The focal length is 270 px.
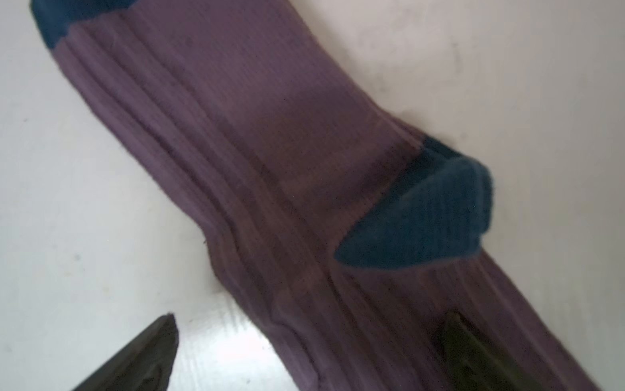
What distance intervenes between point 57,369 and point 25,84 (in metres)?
0.128

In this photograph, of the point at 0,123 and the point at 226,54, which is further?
the point at 0,123

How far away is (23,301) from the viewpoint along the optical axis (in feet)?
0.432

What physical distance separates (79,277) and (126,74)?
93 millimetres

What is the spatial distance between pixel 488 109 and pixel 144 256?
0.149m

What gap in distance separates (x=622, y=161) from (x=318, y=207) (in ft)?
0.330

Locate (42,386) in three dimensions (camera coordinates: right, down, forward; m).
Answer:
(-0.133, 0.088, 0.136)

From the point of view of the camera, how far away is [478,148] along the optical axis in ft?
0.312

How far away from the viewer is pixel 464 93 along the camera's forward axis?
0.307 ft

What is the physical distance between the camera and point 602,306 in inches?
3.77

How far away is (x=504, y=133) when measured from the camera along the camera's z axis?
3.68 inches

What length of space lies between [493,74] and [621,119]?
4.2 cm

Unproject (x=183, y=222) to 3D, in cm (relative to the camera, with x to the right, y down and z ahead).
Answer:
(-5.5, 1.0, 11.6)

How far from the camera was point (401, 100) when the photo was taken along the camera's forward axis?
0.318 ft

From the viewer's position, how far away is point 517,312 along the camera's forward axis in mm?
94

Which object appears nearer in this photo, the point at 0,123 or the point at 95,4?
the point at 95,4

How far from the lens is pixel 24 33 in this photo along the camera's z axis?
0.115 metres

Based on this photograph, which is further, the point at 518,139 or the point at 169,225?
the point at 169,225

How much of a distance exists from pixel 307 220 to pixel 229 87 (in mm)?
52

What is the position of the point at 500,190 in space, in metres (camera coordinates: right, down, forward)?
(0.066, -0.002, 0.096)

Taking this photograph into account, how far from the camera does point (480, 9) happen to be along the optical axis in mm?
90
